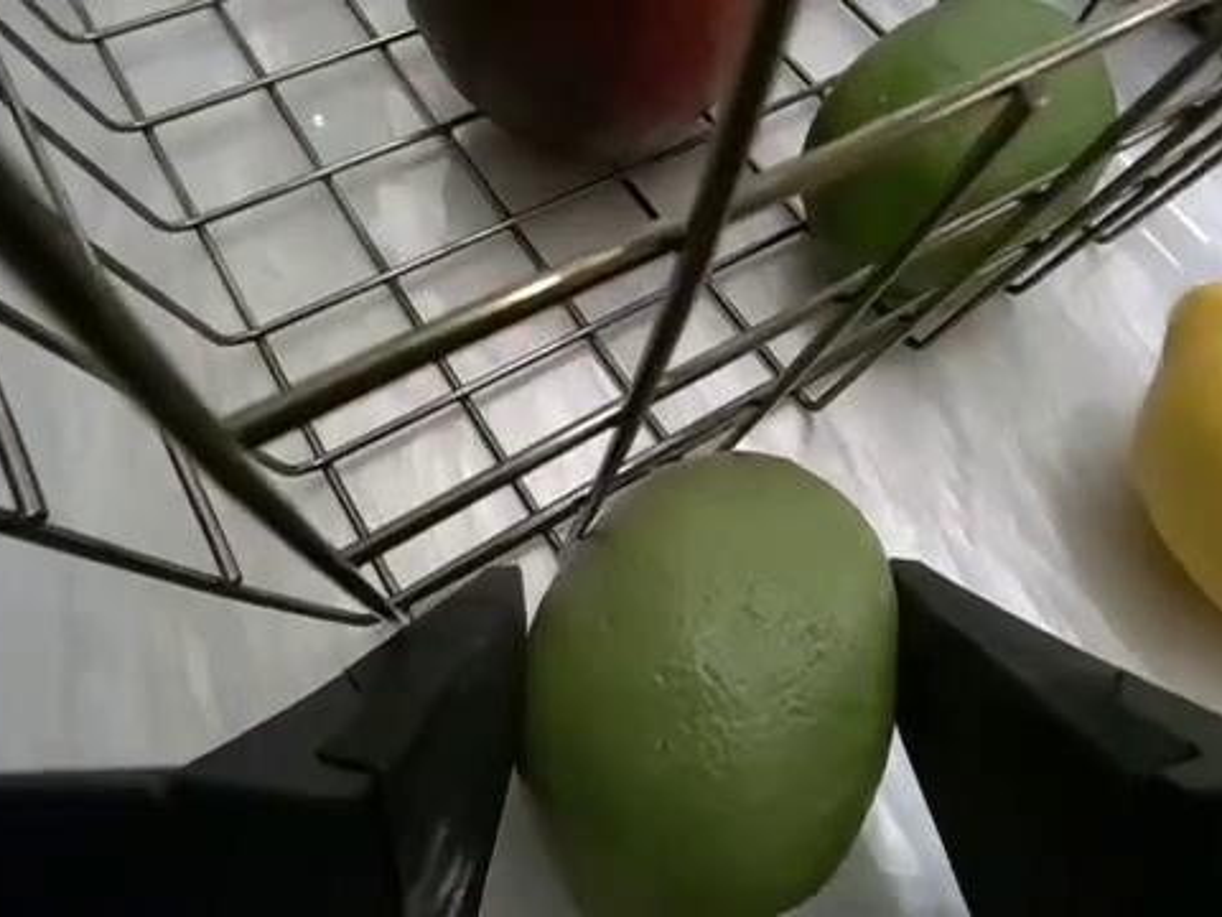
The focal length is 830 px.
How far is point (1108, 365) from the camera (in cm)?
14.2
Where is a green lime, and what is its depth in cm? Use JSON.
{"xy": [709, 673], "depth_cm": 8.5}
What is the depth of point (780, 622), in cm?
8.8
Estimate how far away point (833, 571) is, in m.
0.092
